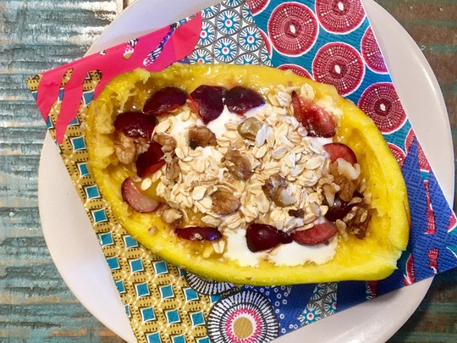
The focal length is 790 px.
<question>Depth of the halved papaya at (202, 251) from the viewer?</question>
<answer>42.3 cm</answer>
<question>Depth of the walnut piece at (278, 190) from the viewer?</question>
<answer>40.7 cm</answer>
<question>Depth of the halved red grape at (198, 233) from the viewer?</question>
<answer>41.5 cm</answer>
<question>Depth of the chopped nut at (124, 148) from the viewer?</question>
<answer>41.7 cm</answer>
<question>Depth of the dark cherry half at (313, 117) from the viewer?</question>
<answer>41.9 cm</answer>
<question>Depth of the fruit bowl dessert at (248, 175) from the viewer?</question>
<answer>40.9 cm</answer>
